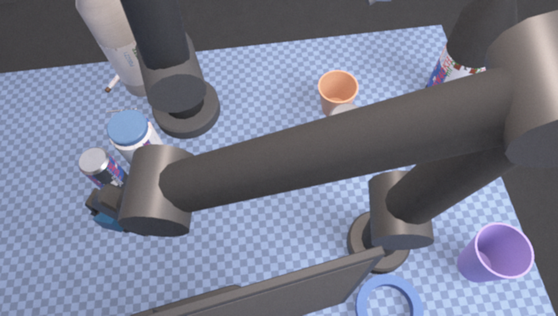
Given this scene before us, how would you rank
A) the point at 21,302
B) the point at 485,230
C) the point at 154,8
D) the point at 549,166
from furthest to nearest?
the point at 21,302 → the point at 485,230 → the point at 154,8 → the point at 549,166

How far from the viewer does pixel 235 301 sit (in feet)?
1.057

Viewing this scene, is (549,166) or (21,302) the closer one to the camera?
(549,166)

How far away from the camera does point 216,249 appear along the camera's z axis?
73.8cm

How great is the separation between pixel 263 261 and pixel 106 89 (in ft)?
1.699

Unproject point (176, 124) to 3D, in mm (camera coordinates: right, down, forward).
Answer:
(-209, -69, 820)

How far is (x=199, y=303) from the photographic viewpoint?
31.4cm

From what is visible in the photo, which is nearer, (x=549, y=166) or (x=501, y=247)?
(x=549, y=166)

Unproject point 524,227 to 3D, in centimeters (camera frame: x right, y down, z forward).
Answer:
(88.2, 25.0, 145.4)

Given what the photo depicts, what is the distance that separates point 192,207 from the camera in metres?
0.455

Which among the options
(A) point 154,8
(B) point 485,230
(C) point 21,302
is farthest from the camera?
(C) point 21,302

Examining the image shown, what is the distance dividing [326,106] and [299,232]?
25.7cm

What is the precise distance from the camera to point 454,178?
0.404 m

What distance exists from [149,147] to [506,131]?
14.50 inches

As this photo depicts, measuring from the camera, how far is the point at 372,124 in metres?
0.348

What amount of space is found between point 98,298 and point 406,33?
85.6cm

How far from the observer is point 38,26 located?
6.511 ft

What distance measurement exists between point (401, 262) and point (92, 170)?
540mm

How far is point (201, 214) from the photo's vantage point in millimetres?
768

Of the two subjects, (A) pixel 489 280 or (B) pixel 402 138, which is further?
(A) pixel 489 280

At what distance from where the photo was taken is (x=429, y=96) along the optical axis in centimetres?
33.2

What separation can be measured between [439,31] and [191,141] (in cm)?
62.9

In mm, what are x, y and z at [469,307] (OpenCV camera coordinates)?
(320, 251, 678)
